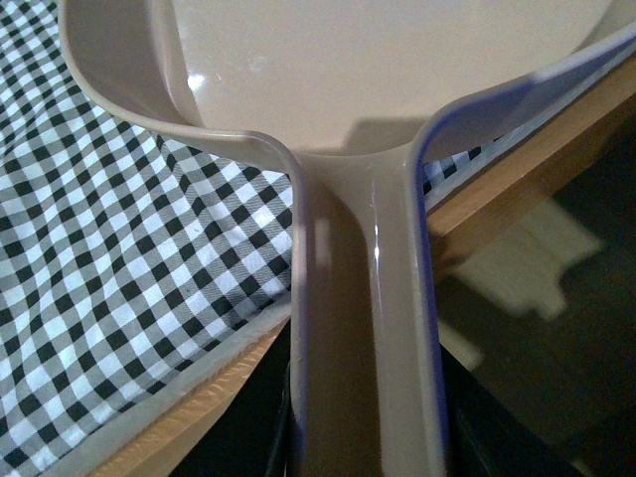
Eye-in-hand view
Say how far pixel (394, 197) is from the dustpan located at (378, 88). (in inches) A rough figure will do.
4 in
Who is nearer to the camera, pixel (394, 197) or pixel (46, 156)?
Pixel (394, 197)
How far does the camera sit from the dustpan located at (378, 88) (inches)? A rough figure will do.
7 in
Which would the camera see as farther away: pixel (168, 301) or pixel (304, 186)?
Pixel (168, 301)
